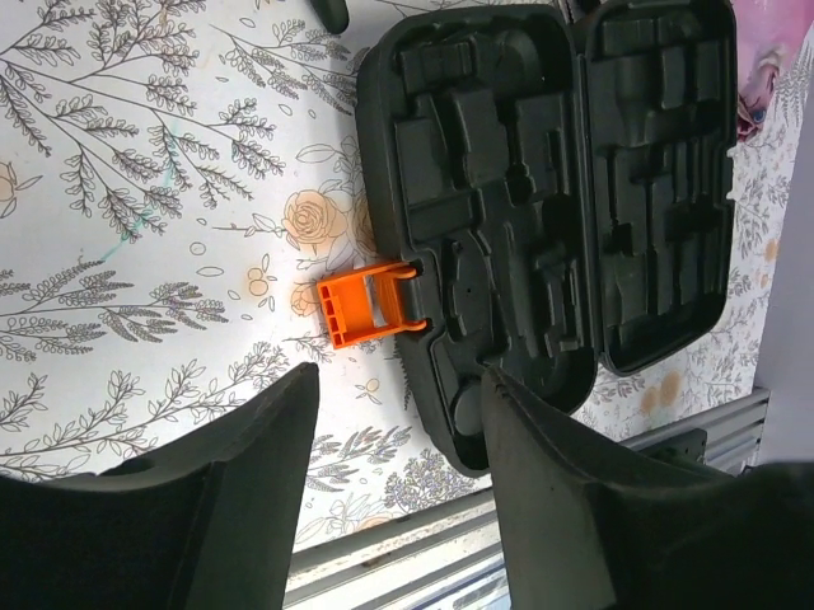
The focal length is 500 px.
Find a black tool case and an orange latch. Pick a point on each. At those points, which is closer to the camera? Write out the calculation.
Black tool case: at (547, 164), depth ≈ 29.6 cm
Orange latch: at (346, 298), depth ≈ 25.0 cm
Depths: 25.0 < 29.6
Answer: orange latch
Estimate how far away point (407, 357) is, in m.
0.272
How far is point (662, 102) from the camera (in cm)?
33.5
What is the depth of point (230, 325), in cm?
22.6
